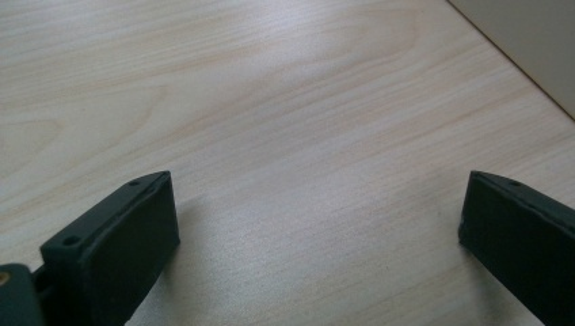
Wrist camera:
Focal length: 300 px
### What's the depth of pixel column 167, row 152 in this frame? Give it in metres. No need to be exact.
0.12

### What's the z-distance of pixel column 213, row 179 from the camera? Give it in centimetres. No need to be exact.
11

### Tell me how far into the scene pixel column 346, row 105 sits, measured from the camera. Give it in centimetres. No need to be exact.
13

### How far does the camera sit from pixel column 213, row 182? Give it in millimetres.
114

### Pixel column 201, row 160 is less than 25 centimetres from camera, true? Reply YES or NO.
YES

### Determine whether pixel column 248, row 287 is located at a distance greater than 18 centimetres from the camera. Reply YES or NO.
NO

